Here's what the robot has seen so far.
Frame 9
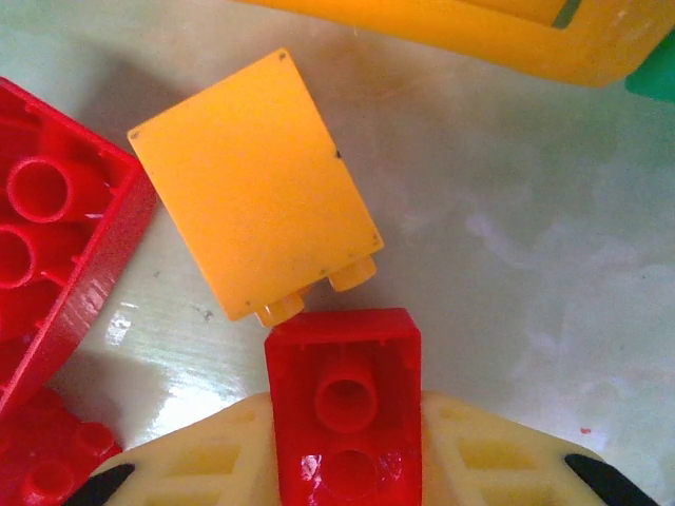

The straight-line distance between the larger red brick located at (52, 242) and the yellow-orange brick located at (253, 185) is 4.9 centimetres.
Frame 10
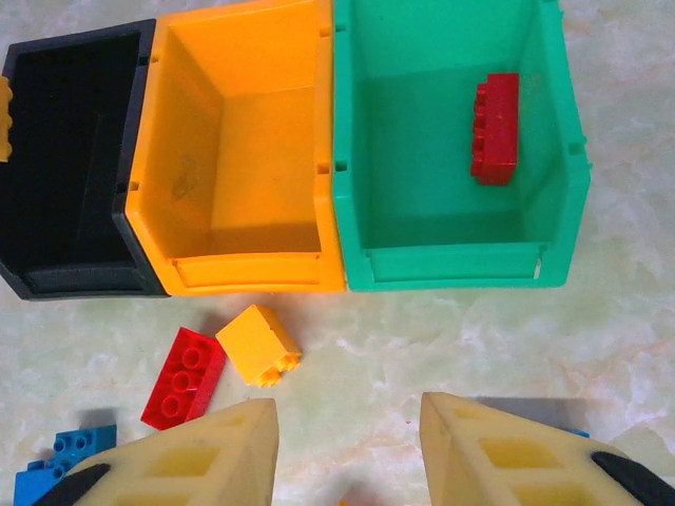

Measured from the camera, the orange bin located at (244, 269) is 25.1 centimetres away.
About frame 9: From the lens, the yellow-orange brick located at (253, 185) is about 7.2 centimetres away.
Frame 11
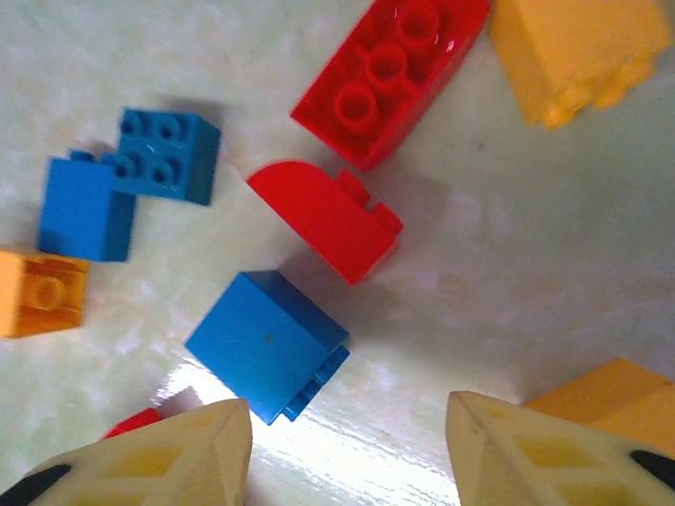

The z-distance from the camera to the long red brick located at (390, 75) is 13.7 centimetres.
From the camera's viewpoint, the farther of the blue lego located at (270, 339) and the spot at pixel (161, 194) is the spot at pixel (161, 194).
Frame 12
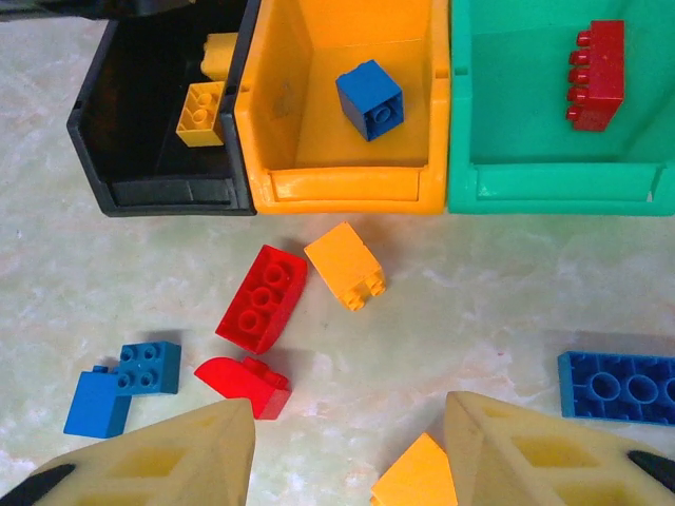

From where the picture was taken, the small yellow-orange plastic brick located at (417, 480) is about 19.3 centimetres away.
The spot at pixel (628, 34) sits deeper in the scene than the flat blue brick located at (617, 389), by 5.6 centimetres.
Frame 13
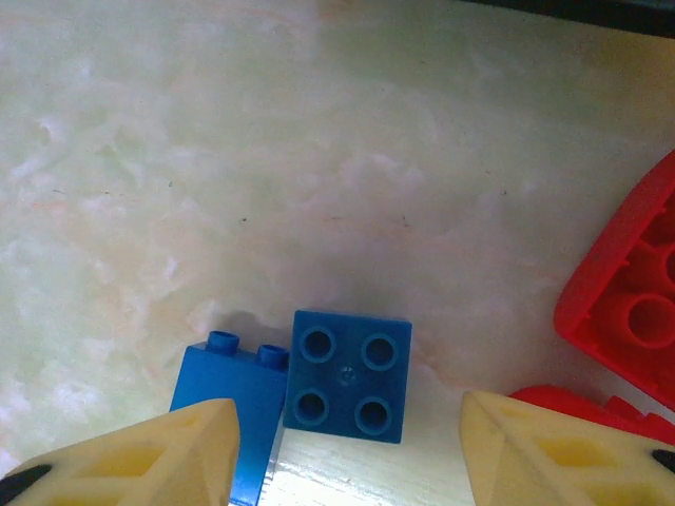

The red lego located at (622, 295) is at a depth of 10.3 centimetres.
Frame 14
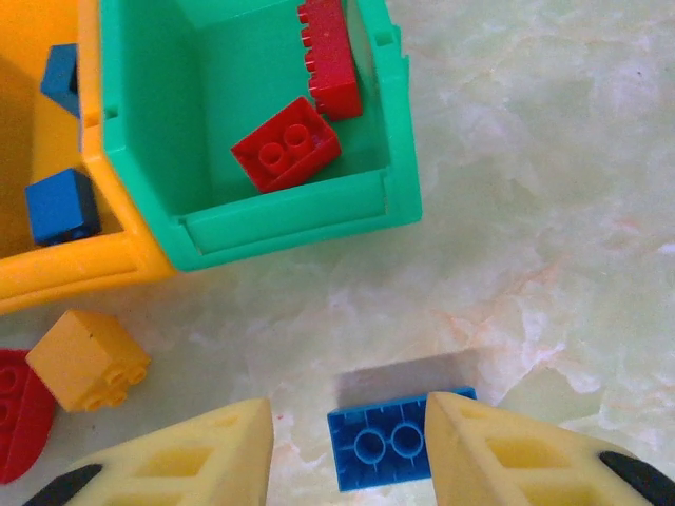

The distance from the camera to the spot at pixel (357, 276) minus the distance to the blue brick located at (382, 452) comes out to 4.1 centimetres.
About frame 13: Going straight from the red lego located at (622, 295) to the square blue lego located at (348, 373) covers 7.3 centimetres.
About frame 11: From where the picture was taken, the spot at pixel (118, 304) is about 17.4 centimetres away.
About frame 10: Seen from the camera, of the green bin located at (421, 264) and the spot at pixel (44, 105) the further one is the spot at pixel (44, 105).
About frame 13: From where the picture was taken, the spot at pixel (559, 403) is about 10.8 centimetres away.
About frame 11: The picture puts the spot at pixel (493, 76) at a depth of 14.5 centimetres.
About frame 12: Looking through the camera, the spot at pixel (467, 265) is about 25.8 centimetres away.
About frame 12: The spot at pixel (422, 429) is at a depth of 23.0 centimetres.
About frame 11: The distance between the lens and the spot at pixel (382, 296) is 15.2 centimetres.
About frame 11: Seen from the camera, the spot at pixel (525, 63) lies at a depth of 12.3 centimetres.
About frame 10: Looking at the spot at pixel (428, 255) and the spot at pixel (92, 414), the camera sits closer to the spot at pixel (428, 255).
